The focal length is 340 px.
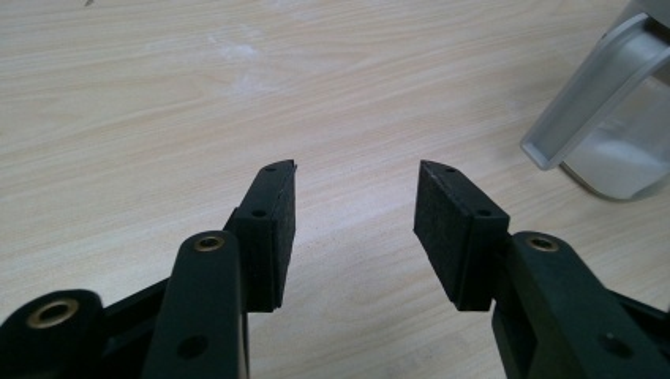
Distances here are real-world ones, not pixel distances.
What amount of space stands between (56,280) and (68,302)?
0.12 m

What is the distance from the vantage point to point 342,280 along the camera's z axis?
0.16 meters

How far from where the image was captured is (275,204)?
3.32 inches

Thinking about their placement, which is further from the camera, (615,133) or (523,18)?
(523,18)

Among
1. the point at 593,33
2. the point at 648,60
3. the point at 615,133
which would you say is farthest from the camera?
the point at 593,33

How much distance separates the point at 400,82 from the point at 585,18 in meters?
0.23

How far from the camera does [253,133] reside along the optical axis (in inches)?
8.15

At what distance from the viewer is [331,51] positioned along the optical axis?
26.3cm

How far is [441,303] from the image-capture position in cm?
15.4

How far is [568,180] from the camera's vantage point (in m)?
0.20

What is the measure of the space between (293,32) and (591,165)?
8.92 inches

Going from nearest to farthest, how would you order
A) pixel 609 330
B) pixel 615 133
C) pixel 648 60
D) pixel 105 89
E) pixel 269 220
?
pixel 609 330, pixel 269 220, pixel 648 60, pixel 615 133, pixel 105 89

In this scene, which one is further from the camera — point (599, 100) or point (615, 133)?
point (615, 133)

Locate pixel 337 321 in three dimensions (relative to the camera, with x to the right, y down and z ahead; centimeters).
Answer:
(0.2, 5.7, 14.6)

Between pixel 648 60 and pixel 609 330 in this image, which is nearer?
pixel 609 330

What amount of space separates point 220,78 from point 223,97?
2.0cm

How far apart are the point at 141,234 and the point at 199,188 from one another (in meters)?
0.04

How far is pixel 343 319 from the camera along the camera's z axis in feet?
0.48

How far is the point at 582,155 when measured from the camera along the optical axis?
0.634 ft

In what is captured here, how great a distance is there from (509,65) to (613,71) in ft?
0.46

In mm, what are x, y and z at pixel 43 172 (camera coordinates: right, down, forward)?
(-154, -8, 180)

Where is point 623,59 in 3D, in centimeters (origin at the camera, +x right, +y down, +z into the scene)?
(11.7, -5.2, 13.7)

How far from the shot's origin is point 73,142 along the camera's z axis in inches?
7.62
